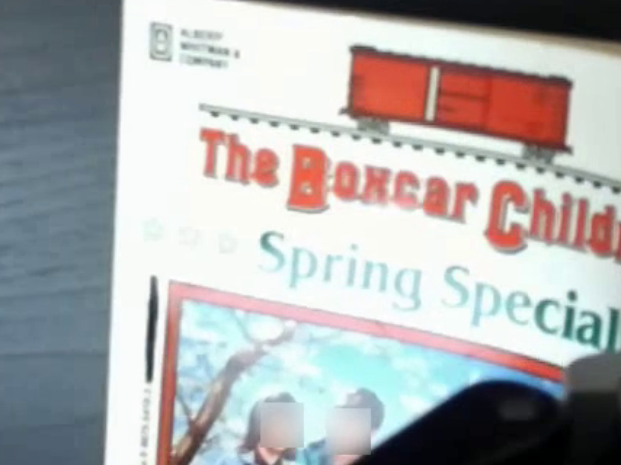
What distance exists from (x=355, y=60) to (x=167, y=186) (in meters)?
0.043

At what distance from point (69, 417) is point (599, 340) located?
0.121 m

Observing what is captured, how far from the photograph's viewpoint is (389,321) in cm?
18.5

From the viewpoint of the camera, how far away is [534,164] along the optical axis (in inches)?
6.71

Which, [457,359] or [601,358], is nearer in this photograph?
[601,358]

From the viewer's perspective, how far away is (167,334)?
0.667ft

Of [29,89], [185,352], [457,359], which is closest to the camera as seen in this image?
[457,359]

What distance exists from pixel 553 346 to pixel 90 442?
112mm

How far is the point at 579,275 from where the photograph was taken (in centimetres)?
17.0

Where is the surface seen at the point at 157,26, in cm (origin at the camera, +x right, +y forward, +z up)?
(-2.6, 19.6, 3.6)

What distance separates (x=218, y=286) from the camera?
0.197m

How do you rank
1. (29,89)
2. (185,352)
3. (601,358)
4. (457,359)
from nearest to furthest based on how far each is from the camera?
(601,358) < (457,359) < (185,352) < (29,89)

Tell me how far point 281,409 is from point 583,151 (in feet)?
0.238

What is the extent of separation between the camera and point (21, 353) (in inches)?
9.35

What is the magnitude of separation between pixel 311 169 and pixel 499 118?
3.4cm

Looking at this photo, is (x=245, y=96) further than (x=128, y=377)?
No

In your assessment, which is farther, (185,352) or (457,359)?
(185,352)

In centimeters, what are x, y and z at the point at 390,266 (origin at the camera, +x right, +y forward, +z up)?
(1.4, 18.3, -0.6)

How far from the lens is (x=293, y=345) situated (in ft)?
0.635

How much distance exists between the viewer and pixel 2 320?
0.775 feet

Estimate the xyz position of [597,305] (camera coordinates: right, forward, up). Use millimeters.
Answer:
(47, 170, -12)

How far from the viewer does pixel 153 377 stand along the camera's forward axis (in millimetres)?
207
